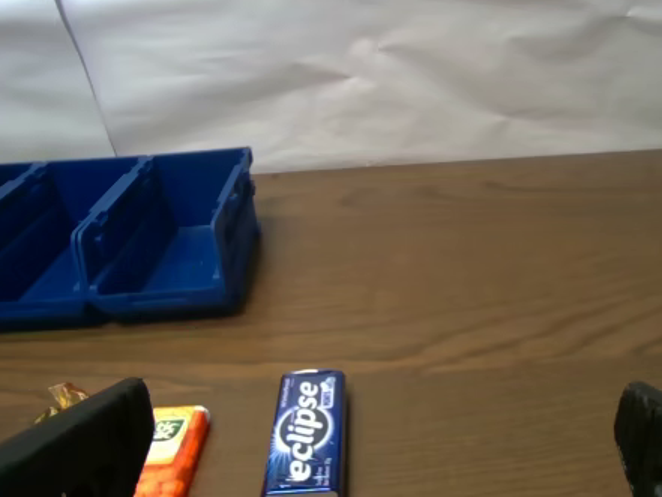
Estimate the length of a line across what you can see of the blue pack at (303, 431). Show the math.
True size ≈ 3.9 cm
Endpoints: (272, 431), (345, 433)
Apparent size = √((345 - 272)² + (433 - 431)²) = 73 px
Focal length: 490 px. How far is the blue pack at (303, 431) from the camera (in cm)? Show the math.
Distance = focal length × true size / apparent size = 490 × 3.9 / 73 = 26.2 cm
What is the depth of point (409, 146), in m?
0.61
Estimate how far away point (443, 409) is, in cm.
29.9
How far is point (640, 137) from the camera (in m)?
0.63
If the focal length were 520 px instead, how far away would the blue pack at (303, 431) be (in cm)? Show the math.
Distance = focal length × true size / apparent size = 520 × 3.9 / 73 = 27.8 cm
